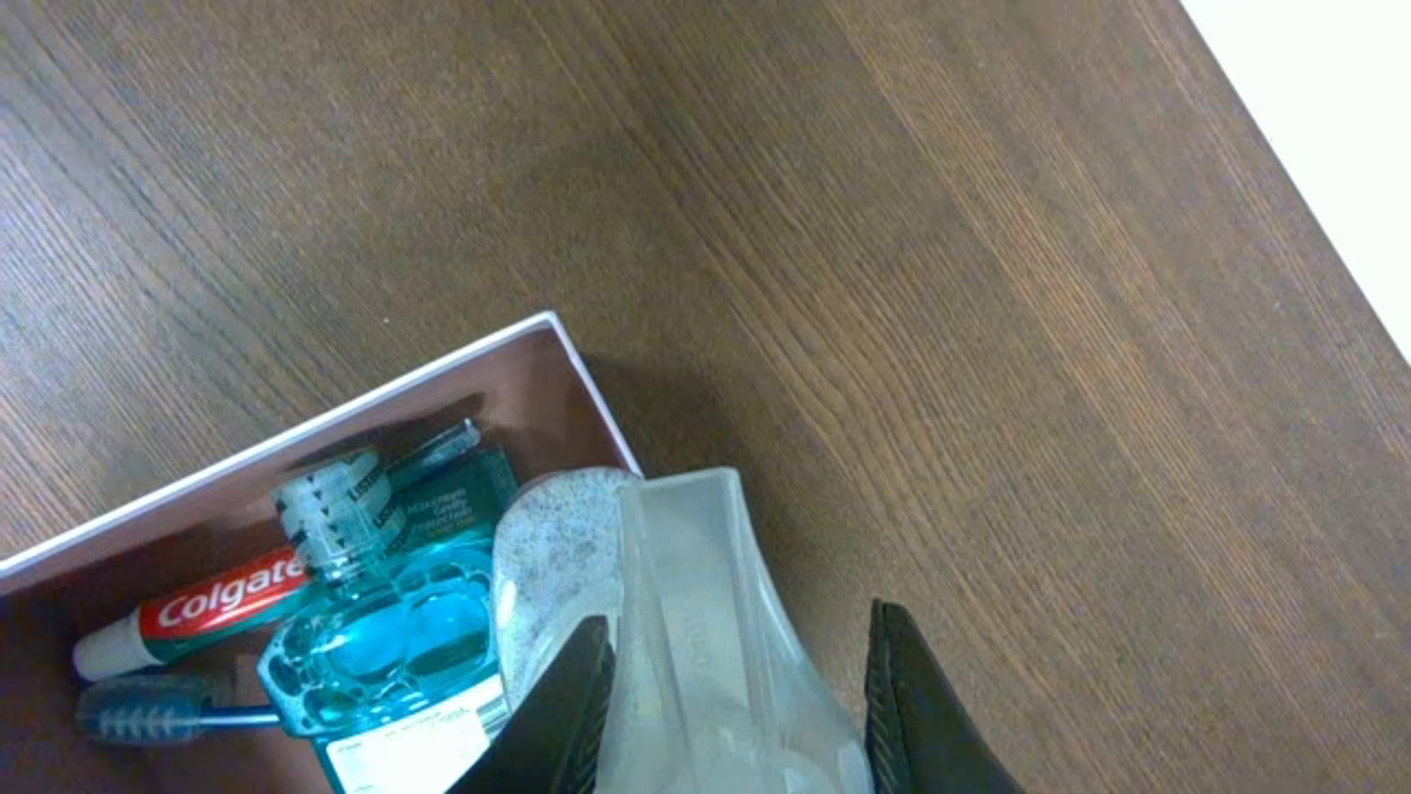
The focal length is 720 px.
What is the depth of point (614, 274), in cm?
27.9
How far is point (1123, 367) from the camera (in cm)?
31.6
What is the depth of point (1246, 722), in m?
0.319
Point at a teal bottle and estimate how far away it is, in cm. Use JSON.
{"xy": [380, 662], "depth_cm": 21.8}
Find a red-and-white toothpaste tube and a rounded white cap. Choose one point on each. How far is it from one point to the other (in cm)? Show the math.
Red-and-white toothpaste tube: pixel (243, 598), depth ~ 23.1 cm
Rounded white cap: pixel (111, 651), depth ~ 22.7 cm
Offset across the image ~ 4.3 cm
Depth offset = 23.1 - 22.7 = 0.4 cm
Distance = sqrt(offset across the image**2 + depth offset**2) = sqrt(4.3**2 + 0.4**2) = 4.3 cm
